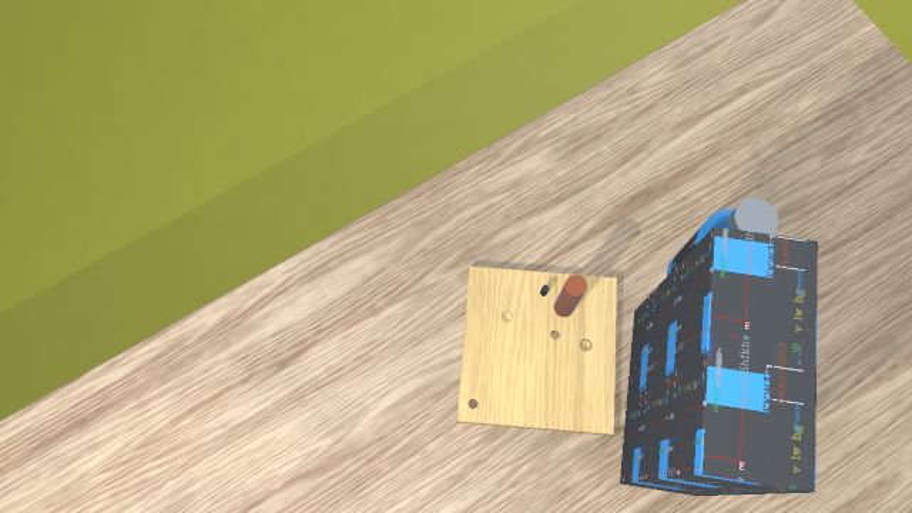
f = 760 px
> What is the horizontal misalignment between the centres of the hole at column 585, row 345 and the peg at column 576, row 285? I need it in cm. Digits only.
4
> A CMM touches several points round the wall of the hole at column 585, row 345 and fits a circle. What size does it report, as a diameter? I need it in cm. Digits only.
1
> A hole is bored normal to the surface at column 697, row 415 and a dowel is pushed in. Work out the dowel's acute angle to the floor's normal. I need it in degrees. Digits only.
89
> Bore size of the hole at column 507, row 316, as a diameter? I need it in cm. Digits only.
1
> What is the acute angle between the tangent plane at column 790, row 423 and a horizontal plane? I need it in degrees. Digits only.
0
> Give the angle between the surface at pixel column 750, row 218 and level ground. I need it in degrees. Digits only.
0
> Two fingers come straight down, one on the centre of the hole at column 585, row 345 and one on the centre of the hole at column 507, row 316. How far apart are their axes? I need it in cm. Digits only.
7
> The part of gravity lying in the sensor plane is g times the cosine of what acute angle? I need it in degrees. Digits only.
72
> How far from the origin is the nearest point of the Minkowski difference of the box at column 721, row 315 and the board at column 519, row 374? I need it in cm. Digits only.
1
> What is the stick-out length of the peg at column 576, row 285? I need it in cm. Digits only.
7
